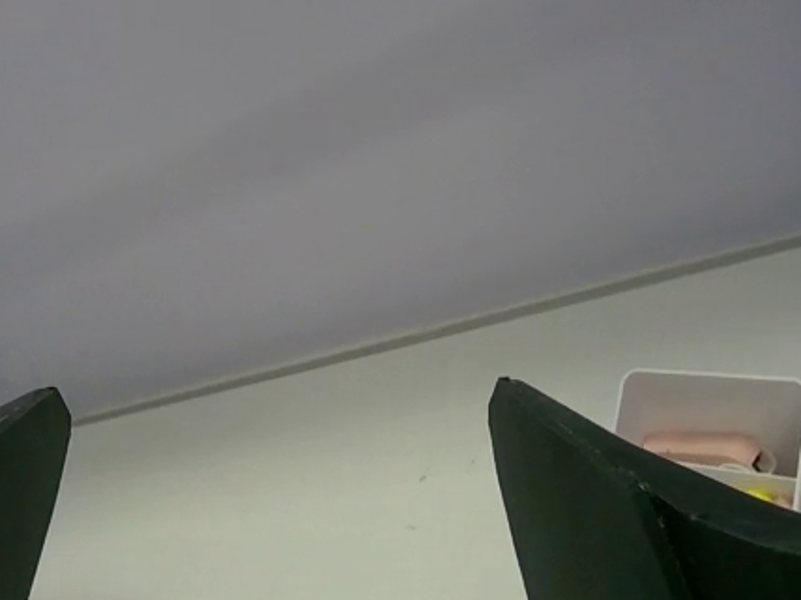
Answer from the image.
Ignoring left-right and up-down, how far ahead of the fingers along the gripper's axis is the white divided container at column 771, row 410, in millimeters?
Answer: 127
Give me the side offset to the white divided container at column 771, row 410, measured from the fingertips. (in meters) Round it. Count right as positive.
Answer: +0.26
